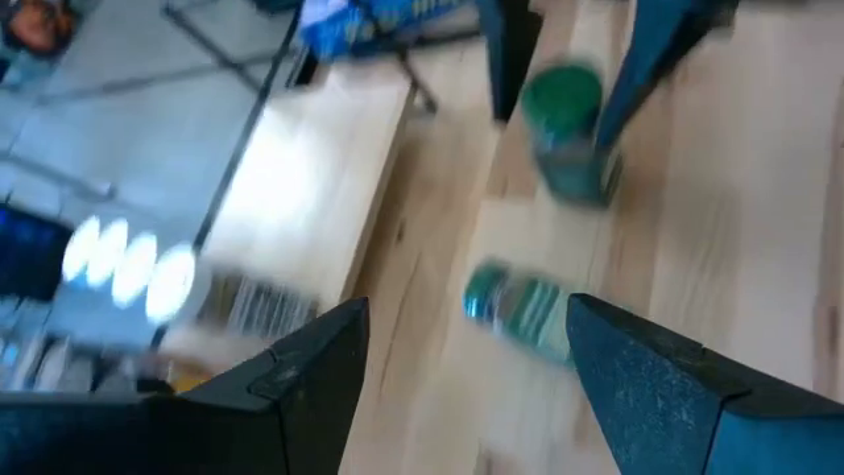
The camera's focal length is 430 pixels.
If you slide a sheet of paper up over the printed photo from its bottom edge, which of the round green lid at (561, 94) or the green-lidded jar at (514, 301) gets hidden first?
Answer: The green-lidded jar.
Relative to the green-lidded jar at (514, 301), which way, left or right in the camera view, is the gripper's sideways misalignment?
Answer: Left.
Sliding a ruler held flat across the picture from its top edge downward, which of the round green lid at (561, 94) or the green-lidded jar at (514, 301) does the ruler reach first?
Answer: The round green lid.
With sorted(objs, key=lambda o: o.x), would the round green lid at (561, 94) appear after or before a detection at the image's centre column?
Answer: After.
